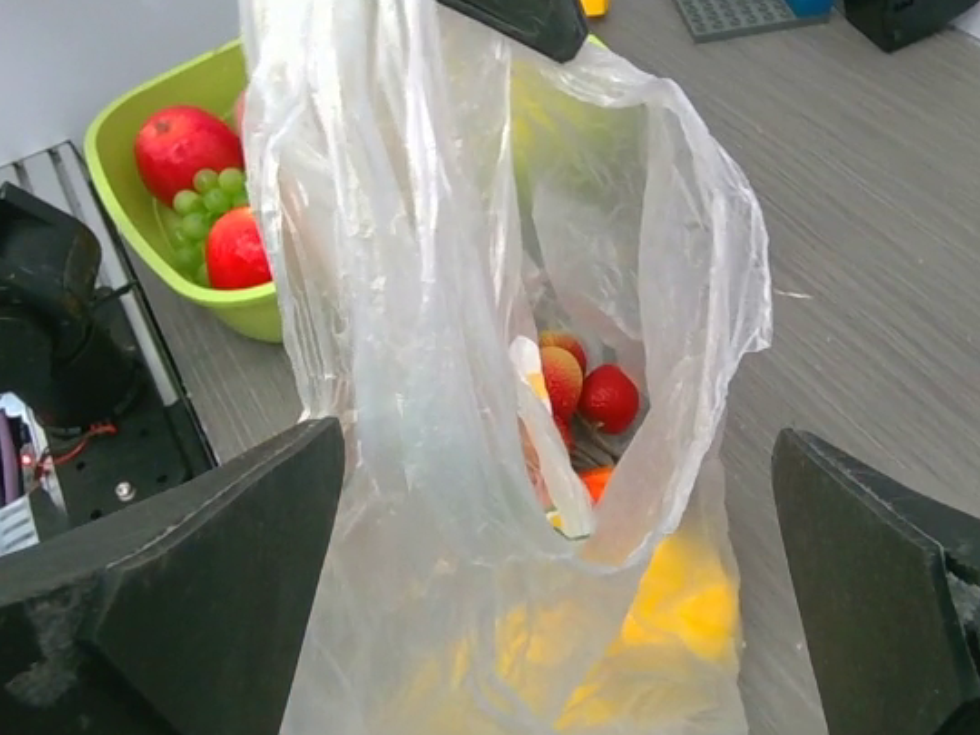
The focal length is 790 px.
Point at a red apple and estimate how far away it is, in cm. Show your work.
Location: (184, 142)
Edges: (140, 170), (227, 126)
Size in pixels = √((227 − 140)² + (170 − 126)²) = 97 px
Physical size ≈ 7.1 cm
Depth = focal length × physical size ÷ size in pixels = 790 × 7.1 ÷ 97 = 57.8 cm
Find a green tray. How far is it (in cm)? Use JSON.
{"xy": [205, 84], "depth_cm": 62.1}
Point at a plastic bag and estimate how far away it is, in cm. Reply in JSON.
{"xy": [499, 189], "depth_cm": 27.6}
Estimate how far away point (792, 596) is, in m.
0.411
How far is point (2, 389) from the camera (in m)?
0.435
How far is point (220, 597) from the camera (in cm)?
10.0
